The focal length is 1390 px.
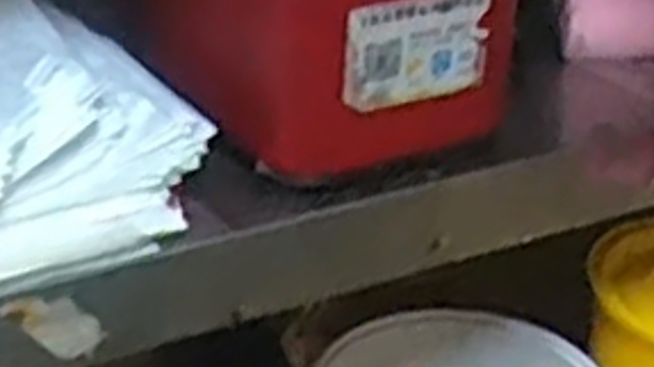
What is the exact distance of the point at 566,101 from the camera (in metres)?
0.678

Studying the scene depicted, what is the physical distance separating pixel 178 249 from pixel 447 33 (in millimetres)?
140

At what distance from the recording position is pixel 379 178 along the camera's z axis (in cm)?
57.3

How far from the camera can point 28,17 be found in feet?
1.860

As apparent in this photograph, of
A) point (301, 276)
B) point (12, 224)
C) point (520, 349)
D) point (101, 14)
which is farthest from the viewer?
point (520, 349)

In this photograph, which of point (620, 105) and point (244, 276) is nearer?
point (244, 276)

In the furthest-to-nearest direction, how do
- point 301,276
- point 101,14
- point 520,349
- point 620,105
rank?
point 520,349 > point 101,14 > point 620,105 > point 301,276

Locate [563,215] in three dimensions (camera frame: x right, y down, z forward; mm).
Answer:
(107, 14, 628)

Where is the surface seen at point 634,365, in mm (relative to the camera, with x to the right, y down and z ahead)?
(174, 103, 791)

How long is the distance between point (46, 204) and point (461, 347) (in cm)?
38.5

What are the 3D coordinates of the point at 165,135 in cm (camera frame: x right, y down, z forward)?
(-6.2, -1.8, 53.4)

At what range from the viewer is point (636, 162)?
636 millimetres

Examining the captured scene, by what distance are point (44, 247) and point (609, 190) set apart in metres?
0.264

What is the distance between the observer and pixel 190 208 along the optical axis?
1.810ft

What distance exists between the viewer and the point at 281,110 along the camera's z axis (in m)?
0.557

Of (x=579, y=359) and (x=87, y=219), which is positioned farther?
(x=579, y=359)

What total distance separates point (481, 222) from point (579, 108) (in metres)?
0.101

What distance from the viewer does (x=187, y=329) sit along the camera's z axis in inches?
21.71

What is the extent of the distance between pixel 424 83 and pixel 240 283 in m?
0.111

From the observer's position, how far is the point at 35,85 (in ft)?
1.679

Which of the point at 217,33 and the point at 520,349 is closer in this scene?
the point at 217,33

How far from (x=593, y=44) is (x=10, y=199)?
30.7 cm

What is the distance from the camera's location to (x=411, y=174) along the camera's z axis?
1.906 ft
